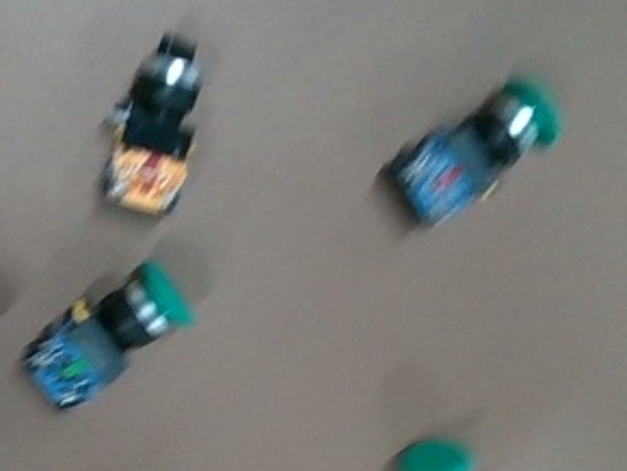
1. 110 cm — is the point at column 606, row 310 closer than that to the camera? Reply YES or NO.
YES
2. Compute the depth of the point at column 606, row 366 in camera coordinates.
50.7 cm
3. So how far away from us is the point at column 593, row 418 in this picture?
51.1 cm
4. Are the camera and the point at column 275, row 333 separated by more than 21 cm? Reply YES or NO.
YES
5. What's the z-distance of the point at column 111, row 37 from the camera?
38.5 cm
6. I need the actual distance from the point at column 215, row 55 to the point at column 606, row 310, not the on-screen one.
26.4 cm
